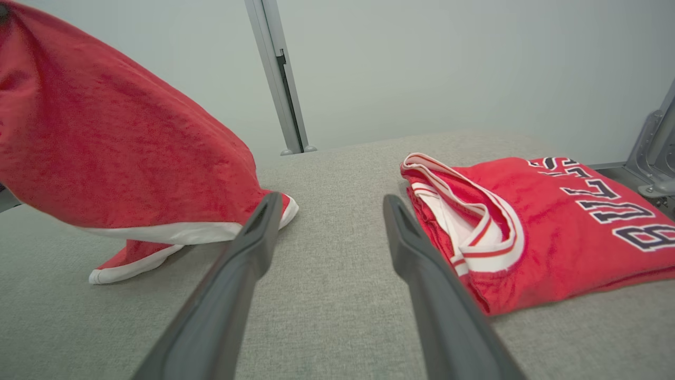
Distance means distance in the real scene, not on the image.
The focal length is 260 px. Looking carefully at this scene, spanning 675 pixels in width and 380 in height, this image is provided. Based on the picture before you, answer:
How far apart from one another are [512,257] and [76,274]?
417 mm

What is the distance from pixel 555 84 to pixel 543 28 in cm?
14.6

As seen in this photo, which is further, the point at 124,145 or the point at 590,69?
the point at 590,69

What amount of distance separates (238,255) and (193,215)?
0.170 m

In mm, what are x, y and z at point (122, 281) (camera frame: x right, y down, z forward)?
(-213, 95, 251)

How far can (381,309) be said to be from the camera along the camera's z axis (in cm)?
19.3

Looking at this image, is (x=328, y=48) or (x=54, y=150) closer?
(x=54, y=150)

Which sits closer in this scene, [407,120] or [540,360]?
[540,360]

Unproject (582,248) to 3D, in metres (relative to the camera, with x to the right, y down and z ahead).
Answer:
(0.186, 0.047, 0.187)

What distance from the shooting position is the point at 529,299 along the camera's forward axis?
0.170 m

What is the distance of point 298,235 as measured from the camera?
26.5 cm

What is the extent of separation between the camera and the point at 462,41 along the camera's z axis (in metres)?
0.589

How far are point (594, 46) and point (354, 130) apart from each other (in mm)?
605

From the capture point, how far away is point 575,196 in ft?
0.744

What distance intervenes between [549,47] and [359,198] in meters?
0.648

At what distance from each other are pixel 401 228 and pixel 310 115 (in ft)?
2.136

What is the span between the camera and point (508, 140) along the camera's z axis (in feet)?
1.279

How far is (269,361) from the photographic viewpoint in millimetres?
175

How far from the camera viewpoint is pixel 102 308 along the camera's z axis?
0.228 m

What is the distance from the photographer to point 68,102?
5.92 inches

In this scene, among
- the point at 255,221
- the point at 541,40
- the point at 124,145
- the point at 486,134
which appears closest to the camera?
the point at 255,221

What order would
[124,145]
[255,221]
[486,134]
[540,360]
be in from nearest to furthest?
[255,221], [540,360], [124,145], [486,134]

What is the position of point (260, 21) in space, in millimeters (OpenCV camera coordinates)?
(-170, -372, 578)
